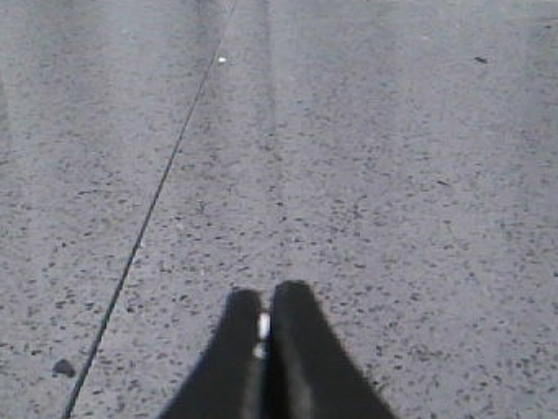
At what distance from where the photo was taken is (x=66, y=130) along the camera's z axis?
1.313ft

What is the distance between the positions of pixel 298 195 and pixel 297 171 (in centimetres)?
2.3

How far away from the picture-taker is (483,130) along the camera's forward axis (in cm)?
40.8

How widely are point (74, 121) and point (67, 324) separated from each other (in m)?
0.17

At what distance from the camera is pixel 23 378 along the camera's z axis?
24.5 centimetres

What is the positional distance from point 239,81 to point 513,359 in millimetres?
258

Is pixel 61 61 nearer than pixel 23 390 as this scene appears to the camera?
No

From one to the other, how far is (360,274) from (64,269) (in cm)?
10.7

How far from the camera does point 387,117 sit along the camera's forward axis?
0.42m

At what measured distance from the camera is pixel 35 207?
0.33 meters

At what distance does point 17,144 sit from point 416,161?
0.622ft

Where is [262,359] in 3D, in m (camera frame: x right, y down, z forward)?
(-0.002, 0.017, 0.094)

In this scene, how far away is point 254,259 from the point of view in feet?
0.99

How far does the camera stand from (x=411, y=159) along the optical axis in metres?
0.38

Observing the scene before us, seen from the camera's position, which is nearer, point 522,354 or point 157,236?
point 522,354

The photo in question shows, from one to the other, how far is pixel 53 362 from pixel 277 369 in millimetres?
175

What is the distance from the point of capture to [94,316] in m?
0.27

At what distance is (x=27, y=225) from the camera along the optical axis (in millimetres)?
320

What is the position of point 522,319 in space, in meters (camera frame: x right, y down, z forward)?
(0.080, 0.036, 0.273)

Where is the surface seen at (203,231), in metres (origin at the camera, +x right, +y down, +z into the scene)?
(-0.029, 0.009, 0.317)

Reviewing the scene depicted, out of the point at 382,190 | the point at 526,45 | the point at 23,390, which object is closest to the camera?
the point at 23,390

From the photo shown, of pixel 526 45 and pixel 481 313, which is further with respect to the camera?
pixel 526 45

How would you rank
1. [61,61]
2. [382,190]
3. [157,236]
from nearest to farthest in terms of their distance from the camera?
[157,236] < [382,190] < [61,61]
